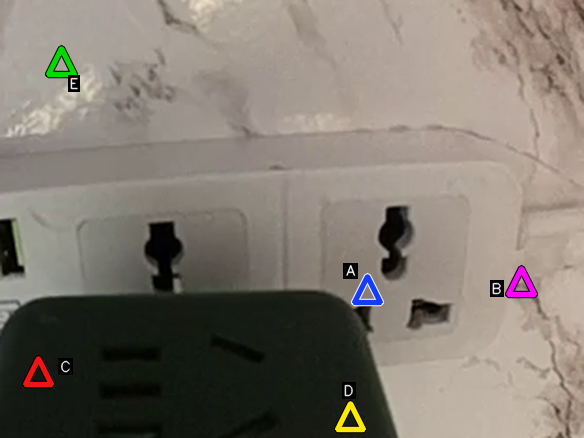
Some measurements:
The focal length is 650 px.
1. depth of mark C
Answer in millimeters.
78 millimeters
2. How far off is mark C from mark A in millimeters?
80 millimeters
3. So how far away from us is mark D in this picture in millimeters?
80 millimeters
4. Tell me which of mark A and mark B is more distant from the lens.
mark B
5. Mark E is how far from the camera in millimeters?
141 millimeters
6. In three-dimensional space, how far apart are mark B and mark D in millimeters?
123 millimeters
